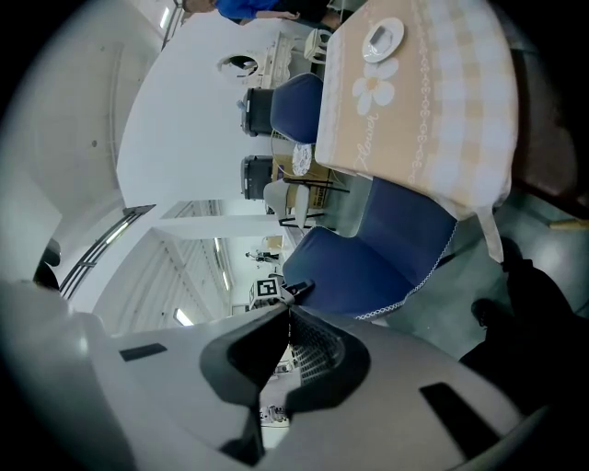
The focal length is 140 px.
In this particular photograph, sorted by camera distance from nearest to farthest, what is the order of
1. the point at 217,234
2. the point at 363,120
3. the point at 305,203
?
the point at 363,120 < the point at 305,203 < the point at 217,234

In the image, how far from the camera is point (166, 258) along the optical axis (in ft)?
6.720

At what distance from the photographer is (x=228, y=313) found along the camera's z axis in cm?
455.5

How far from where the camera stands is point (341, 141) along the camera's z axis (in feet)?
1.253

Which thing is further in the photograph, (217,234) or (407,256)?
(217,234)

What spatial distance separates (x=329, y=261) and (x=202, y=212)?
169.01 inches

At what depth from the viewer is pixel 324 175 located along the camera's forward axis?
1.540 m

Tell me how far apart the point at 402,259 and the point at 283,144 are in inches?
83.39

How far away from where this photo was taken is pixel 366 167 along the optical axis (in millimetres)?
305

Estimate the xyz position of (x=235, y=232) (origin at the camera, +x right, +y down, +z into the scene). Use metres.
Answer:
(-0.746, -0.082, 1.814)

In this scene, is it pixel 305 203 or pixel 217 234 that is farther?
pixel 217 234

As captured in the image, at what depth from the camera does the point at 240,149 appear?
1.949 meters

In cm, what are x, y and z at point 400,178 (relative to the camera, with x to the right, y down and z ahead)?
(21.9, -11.8, 22.0)

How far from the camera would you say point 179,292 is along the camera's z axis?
2.360 m

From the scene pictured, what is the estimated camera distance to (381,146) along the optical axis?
0.817 ft

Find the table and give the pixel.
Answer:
(433, 120)

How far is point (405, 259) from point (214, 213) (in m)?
5.263

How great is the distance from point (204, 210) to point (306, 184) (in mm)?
3850
